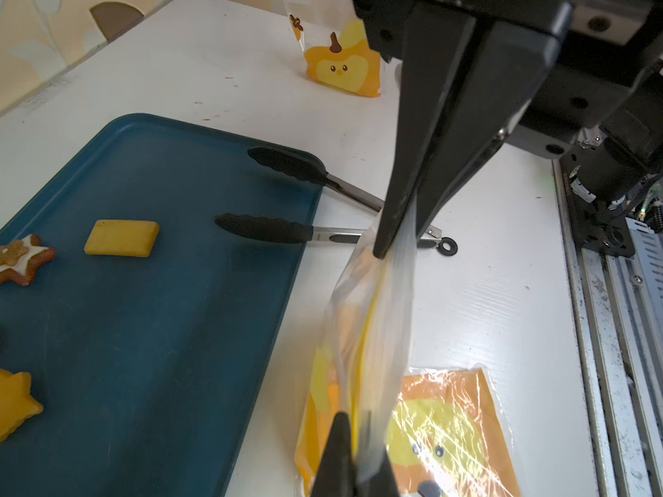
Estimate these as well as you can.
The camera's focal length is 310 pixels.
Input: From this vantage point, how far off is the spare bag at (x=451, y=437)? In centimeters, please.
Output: approximately 24.2 cm
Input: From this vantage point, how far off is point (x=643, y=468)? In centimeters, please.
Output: approximately 23.4 cm
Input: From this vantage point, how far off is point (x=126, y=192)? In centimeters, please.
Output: approximately 34.8 cm
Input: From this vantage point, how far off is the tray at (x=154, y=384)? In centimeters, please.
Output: approximately 25.0 cm
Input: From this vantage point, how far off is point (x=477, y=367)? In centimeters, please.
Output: approximately 27.3 cm
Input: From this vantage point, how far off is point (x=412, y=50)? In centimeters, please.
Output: approximately 11.0 cm
